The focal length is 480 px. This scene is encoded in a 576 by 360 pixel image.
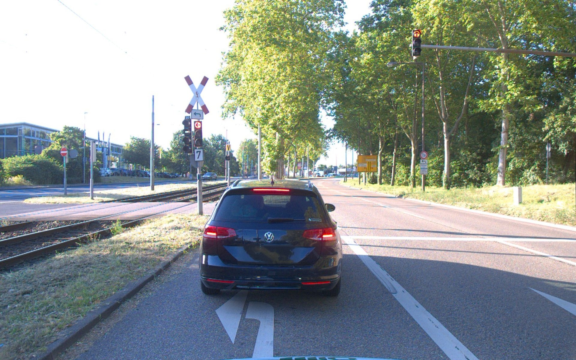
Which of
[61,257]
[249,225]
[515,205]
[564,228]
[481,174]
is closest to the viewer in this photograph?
[249,225]

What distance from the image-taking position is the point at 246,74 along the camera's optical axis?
144 ft

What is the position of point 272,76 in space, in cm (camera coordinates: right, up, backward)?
(-151, 708, -3583)

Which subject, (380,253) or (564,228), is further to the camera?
(564,228)

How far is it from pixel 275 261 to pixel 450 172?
4986cm

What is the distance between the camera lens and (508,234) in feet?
44.3

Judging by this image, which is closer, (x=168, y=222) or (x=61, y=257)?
(x=61, y=257)

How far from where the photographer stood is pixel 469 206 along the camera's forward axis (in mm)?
24556

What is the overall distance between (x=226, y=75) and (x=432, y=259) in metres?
52.1

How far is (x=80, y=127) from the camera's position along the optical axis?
7405cm

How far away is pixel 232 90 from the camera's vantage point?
61294mm

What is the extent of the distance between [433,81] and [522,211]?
2430cm

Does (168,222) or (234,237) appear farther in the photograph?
(168,222)

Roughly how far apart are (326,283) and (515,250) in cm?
668

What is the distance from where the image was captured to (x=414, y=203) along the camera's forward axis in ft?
94.0

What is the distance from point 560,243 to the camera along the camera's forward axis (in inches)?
458

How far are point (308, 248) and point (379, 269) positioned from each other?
3117 millimetres

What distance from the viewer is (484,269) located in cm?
818

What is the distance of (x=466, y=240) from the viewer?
1195 centimetres

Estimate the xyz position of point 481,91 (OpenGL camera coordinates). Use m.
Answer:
(20.06, 8.66, -51.56)

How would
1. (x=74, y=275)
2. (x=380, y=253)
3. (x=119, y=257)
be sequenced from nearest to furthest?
(x=74, y=275) → (x=119, y=257) → (x=380, y=253)

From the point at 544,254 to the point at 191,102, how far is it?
42.1 feet

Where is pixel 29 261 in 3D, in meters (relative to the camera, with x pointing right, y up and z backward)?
(-4.77, -1.46, -8.78)
